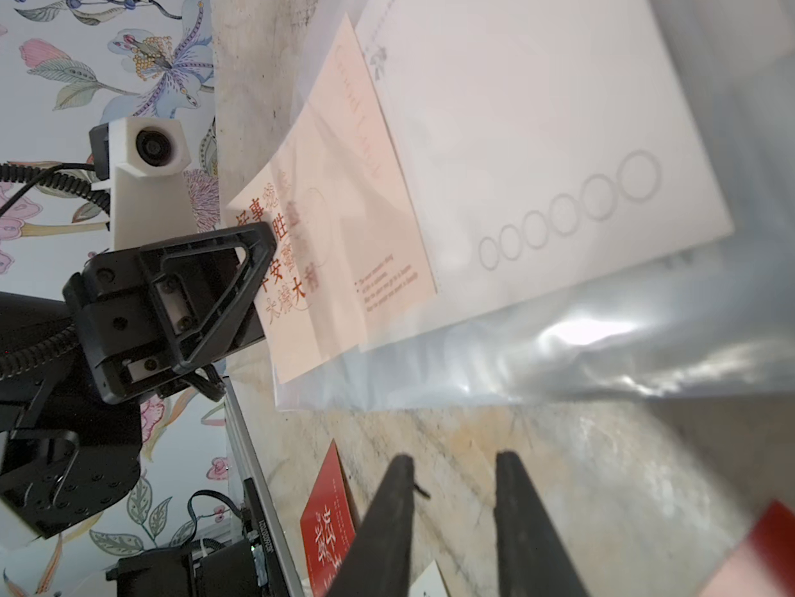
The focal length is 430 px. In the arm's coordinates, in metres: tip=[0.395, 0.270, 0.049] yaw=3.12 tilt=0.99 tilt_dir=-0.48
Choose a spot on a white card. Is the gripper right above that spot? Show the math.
White card: at (558, 173)
Going straight down, the gripper lands at: (562, 434)
Offset right in the image ~ 0.011 m
Offset up in the image ~ 0.064 m
Image right, in the arm's axes = (cos(yaw), sin(yaw)) = (cos(3.12), sin(3.12)) = (-1.000, 0.022)
Image up, in the arm's axes = (-sin(yaw), cos(yaw)) = (-0.022, -1.000)
Move = offset right * image right + offset up * image up = 0.011 * (-1.000, 0.022) + 0.064 * (-0.022, -1.000) = (-0.012, -0.064) m
Goal = tip + move = (0.395, 0.270) + (-0.012, -0.064) = (0.383, 0.206) m
Length of the move = sqrt((-0.012)**2 + (-0.064)**2) = 0.065 m
Lined up (within 0.02 m)? 0.065 >= 0.02, so no
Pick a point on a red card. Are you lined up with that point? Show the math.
Red card: at (327, 529)
Going straight down, the gripper lands at: (562, 434)
Offset right in the image ~ -0.200 m
Offset up in the image ~ -0.149 m
Image right, in the arm's axes = (cos(yaw), sin(yaw)) = (cos(3.12), sin(3.12)) = (-1.000, 0.022)
Image up, in the arm's axes = (-sin(yaw), cos(yaw)) = (-0.022, -1.000)
Move = offset right * image right + offset up * image up = -0.200 * (-1.000, 0.022) + (-0.149) * (-0.022, -1.000) = (0.203, 0.145) m
Goal = tip + move = (0.395, 0.270) + (0.203, 0.145) = (0.598, 0.415) m
Length of the move = sqrt(0.203**2 + 0.145**2) = 0.249 m
Lined up (within 0.02 m)? 0.249 >= 0.02, so no
